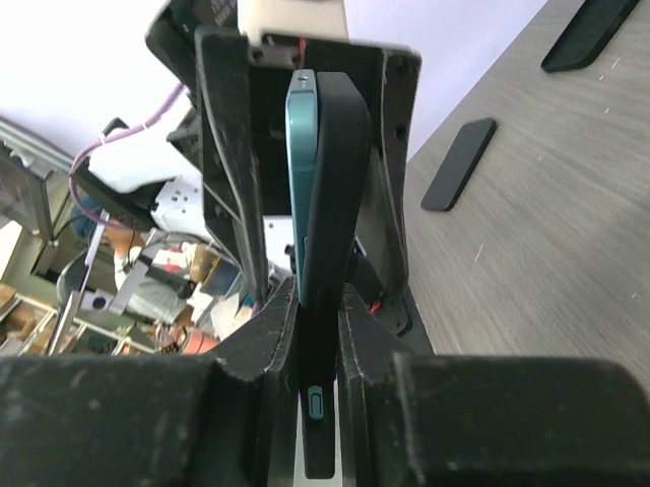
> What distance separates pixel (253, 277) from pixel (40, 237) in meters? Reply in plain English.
Roughly 0.880 m in a straight line.
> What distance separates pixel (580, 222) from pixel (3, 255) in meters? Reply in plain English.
Roughly 4.786 m in a straight line.
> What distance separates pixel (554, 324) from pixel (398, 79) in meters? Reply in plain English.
Roughly 0.246 m in a straight line.
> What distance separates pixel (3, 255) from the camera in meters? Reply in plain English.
3.783 m.
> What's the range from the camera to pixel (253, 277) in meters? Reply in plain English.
Roughly 0.171 m.
